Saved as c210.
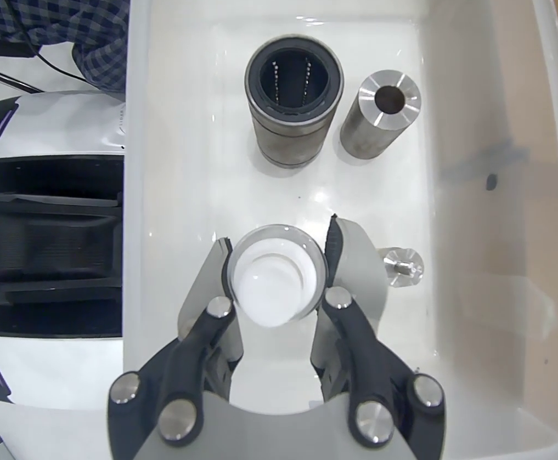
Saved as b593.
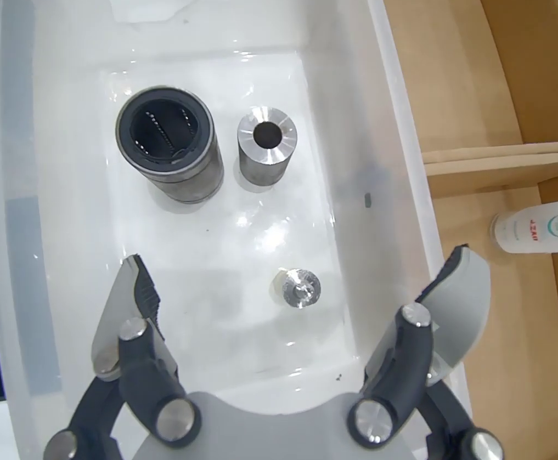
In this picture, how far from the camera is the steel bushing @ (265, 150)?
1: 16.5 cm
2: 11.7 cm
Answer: 1
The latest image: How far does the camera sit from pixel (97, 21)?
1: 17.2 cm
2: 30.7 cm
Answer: 1
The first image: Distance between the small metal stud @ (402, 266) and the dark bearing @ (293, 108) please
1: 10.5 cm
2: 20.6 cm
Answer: 1
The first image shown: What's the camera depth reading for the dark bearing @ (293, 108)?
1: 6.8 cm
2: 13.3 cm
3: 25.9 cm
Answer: 2
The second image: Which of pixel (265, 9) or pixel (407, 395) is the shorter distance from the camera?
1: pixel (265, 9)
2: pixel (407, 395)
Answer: 2
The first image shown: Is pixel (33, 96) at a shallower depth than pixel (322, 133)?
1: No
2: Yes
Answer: 1
